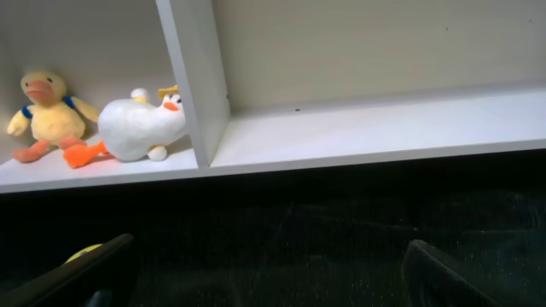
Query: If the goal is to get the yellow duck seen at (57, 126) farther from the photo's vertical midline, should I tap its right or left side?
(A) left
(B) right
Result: (B) right
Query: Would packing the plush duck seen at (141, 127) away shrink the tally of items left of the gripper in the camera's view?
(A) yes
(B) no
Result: (A) yes
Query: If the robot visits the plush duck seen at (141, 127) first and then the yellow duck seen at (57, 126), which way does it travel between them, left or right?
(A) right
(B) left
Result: (B) left
